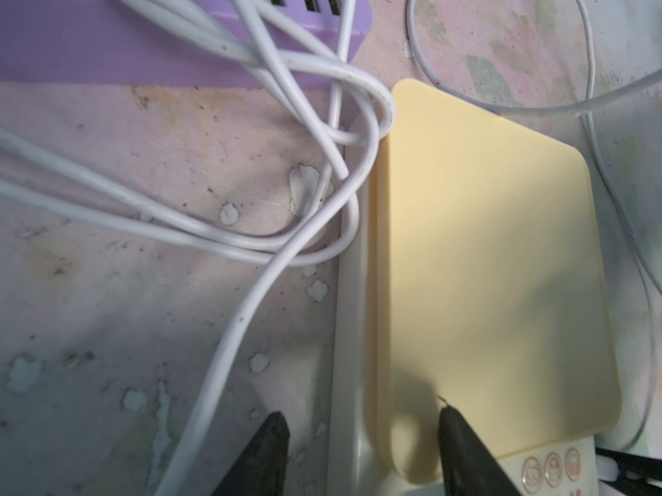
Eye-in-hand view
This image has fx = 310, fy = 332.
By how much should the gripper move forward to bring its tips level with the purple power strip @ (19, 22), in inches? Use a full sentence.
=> The gripper's remaining advance to be level with the purple power strip @ (19, 22) is 0.9in.
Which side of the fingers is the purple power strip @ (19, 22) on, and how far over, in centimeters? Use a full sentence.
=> Lining my fingers up with the purple power strip @ (19, 22) takes a sideways move of 7.9cm left.
